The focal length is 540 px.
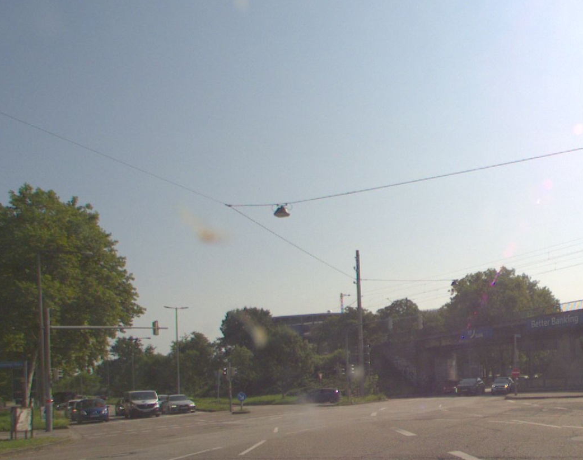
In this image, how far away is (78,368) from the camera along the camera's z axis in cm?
6982

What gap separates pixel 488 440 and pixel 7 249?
130 ft

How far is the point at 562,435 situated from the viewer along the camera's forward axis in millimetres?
9509

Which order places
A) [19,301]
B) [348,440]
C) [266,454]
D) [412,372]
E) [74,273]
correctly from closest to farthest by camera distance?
[266,454] → [348,440] → [19,301] → [74,273] → [412,372]

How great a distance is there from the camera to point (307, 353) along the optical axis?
207 feet

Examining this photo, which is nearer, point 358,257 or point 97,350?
point 358,257

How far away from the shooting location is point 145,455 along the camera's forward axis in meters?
13.0

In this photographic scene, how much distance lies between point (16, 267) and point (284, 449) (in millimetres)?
32603

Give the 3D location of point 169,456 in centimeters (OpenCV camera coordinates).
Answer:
(-259, 482, 1215)

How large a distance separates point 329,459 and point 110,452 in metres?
8.21

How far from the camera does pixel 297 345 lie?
6298 centimetres

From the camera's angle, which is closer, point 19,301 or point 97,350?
point 19,301

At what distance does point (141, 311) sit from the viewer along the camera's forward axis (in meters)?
43.4

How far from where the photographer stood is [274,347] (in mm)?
62171

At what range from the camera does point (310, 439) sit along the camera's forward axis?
12901 mm

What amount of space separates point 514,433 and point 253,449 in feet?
18.6

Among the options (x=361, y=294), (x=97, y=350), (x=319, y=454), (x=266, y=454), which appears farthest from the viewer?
(x=97, y=350)

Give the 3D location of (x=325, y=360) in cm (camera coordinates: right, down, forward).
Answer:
(462, 1773, 7641)

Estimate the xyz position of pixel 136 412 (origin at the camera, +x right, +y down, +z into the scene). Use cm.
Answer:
(-1037, 1254, 4014)

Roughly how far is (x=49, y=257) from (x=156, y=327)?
26.2ft

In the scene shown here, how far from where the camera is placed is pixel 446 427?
43.1 ft

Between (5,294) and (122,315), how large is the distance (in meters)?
6.63
